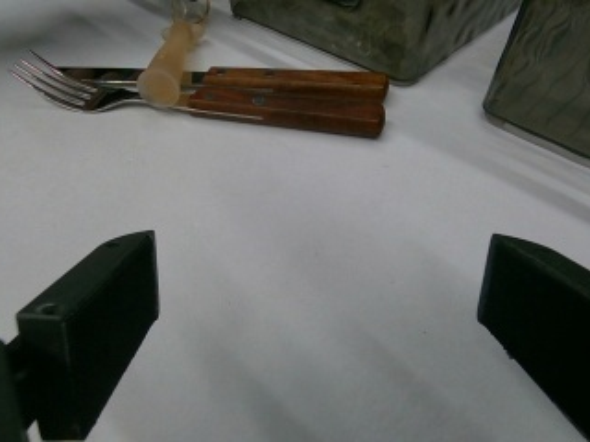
The depth at the fork at (67, 87) is 0.232 m.
The range from the camera to pixel (581, 140) is 0.172 m.
distance from pixel (386, 245) to the fork at (67, 87) is roughly 0.207 m
The distance between the camera and pixel (203, 247) comes out to 0.157 m.
Pixel (386, 245) lies at roughly 0.153 m from the camera.
In the real scene, pixel (581, 140) and pixel (183, 151) are separated by 0.176 m, point to point.
distance from pixel (428, 144) to pixel (168, 186) is roughly 0.121 m
